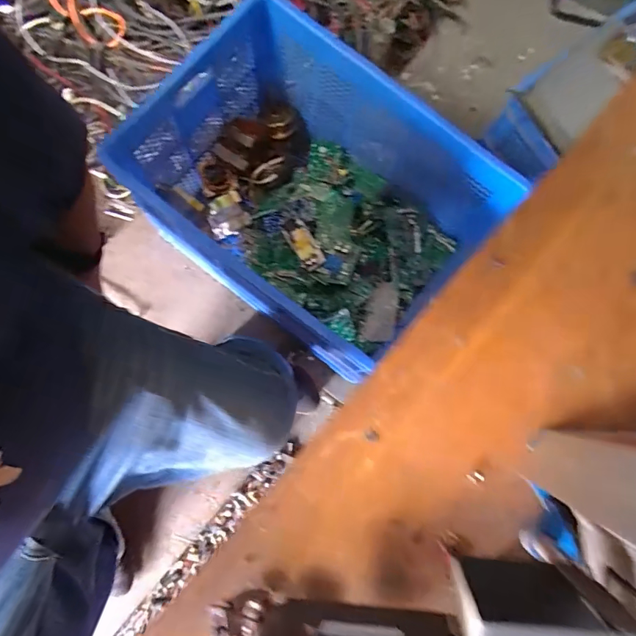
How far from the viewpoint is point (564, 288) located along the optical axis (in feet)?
1.116

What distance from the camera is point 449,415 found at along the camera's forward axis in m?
0.319

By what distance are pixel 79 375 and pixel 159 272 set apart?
0.604 m

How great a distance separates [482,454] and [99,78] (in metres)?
1.178

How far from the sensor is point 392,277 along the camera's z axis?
94.9cm

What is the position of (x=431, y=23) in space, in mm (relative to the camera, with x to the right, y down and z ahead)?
(313, -813, 1177)

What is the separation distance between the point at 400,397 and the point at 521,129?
0.760m

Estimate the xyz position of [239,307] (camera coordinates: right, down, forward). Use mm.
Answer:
(-179, -24, 979)

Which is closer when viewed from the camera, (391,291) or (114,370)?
(114,370)

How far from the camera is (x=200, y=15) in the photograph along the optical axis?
3.483 feet

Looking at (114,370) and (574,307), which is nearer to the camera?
(574,307)

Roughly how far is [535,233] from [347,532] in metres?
0.273

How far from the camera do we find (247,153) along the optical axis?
35.50 inches

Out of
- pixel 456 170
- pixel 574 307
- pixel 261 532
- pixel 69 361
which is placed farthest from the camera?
pixel 456 170

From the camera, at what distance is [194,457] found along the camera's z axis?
49.1cm

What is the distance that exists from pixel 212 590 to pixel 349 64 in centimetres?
79.6

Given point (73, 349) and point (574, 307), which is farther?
point (73, 349)

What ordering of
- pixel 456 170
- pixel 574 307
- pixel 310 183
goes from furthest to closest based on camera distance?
pixel 310 183
pixel 456 170
pixel 574 307

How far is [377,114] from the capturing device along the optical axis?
0.829 meters

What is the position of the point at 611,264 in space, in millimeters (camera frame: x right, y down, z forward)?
(238, -43, 347)

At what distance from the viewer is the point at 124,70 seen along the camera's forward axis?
1.047m

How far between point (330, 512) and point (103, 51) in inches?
48.00

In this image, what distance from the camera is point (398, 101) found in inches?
29.99
